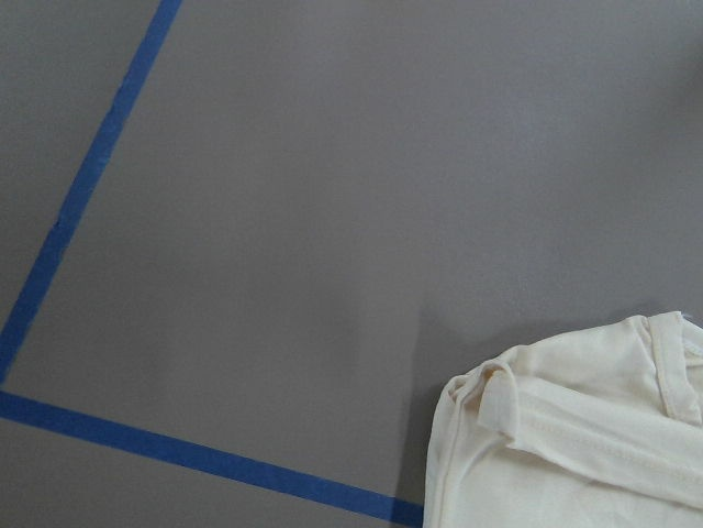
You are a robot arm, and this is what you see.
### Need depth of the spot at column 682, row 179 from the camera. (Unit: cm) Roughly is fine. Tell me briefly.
About 31 centimetres from the camera.

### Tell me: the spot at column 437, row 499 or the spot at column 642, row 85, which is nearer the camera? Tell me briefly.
The spot at column 437, row 499 is the nearer one.

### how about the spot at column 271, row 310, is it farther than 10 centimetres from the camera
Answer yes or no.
yes

